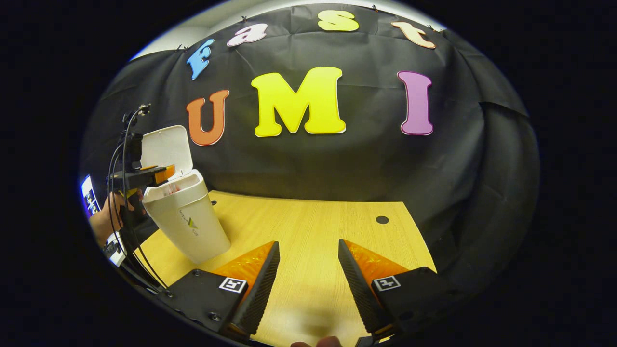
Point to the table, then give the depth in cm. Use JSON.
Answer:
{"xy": [308, 226], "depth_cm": 54.7}

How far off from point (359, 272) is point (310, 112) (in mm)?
541

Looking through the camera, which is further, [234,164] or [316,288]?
[234,164]

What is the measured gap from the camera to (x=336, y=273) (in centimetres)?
34.1

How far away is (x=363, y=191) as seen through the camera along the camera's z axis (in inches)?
24.84

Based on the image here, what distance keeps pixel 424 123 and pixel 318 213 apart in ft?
1.941

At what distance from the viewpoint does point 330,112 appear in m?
0.492

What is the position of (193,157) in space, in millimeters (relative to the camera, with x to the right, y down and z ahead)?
(-655, -128, 685)

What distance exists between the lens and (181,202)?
275 mm

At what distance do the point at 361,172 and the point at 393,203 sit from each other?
10.28 inches

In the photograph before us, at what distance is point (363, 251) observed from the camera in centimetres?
11.6

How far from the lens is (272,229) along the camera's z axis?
1.748 ft

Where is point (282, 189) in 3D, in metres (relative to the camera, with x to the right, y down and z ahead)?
(-0.122, 0.062, 0.695)

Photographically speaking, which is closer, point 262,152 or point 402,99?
point 402,99

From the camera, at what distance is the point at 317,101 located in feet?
1.584

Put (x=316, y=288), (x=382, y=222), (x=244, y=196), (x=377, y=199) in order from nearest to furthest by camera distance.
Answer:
(x=316, y=288), (x=382, y=222), (x=377, y=199), (x=244, y=196)

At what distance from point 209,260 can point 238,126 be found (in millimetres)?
600

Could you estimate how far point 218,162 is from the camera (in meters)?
0.672
